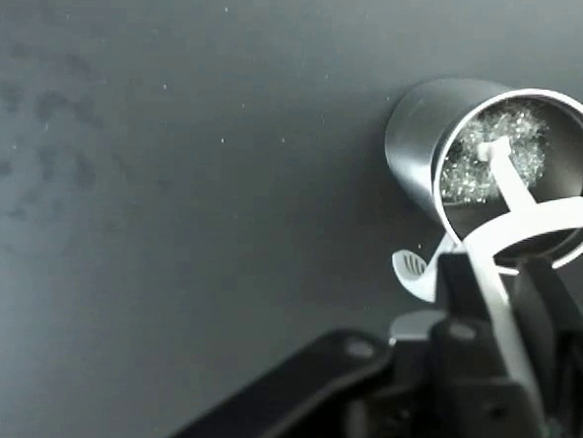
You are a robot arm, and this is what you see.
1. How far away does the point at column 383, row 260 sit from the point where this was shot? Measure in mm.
It's roughly 575 mm from the lens.
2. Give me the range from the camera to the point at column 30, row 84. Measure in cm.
Its depth is about 55.0 cm.
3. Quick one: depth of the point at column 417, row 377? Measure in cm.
Somewhere near 12.1 cm.
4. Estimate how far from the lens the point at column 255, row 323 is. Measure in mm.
Its depth is about 591 mm.
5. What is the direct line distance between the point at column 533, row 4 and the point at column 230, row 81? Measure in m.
My estimate is 0.232 m.
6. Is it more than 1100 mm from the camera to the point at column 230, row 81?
no
